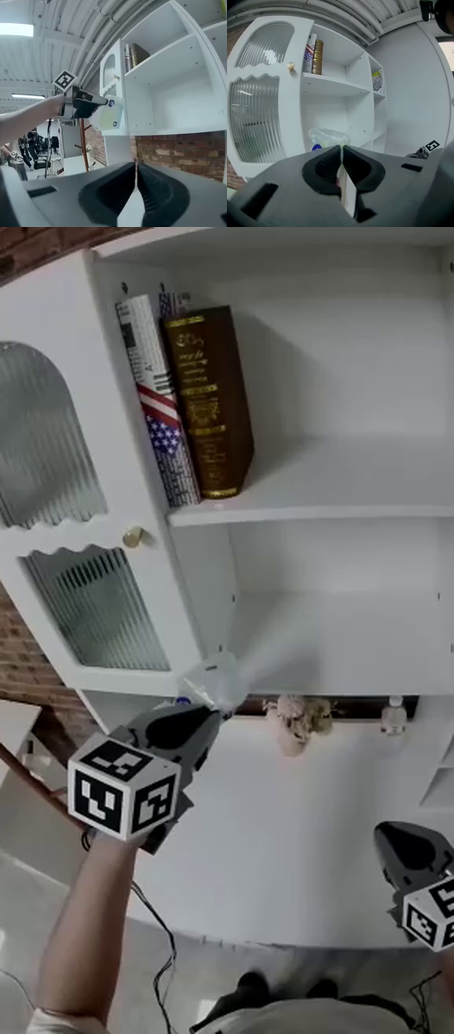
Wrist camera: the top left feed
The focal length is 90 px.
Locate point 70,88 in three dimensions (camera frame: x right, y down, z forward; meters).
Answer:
(-0.139, -0.080, 0.282)

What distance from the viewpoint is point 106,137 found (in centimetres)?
66.4

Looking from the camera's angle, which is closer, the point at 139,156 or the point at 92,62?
the point at 139,156

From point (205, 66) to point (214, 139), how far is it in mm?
389

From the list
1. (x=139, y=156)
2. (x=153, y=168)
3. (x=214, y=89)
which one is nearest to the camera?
(x=153, y=168)

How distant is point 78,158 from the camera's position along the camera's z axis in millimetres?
1878

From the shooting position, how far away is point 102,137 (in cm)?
145.8

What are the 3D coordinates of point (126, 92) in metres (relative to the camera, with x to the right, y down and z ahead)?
(0.069, -0.113, 0.471)

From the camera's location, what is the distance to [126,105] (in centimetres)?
45.4

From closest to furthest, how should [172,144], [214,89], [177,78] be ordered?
[214,89], [177,78], [172,144]

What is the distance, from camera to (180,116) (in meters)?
0.41

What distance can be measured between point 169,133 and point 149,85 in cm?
42.0

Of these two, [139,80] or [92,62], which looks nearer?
[139,80]

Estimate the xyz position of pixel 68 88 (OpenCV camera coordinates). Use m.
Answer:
(-0.145, -0.080, 0.282)

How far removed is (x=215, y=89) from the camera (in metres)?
0.20

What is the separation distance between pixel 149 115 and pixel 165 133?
0.28 meters

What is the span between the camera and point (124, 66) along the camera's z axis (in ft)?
1.63

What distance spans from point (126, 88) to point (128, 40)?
0.38 meters

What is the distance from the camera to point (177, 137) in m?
0.47

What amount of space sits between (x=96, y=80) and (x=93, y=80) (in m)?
0.18

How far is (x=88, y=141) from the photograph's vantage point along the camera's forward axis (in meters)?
2.14

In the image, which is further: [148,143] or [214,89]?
[148,143]

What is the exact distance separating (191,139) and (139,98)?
413 millimetres
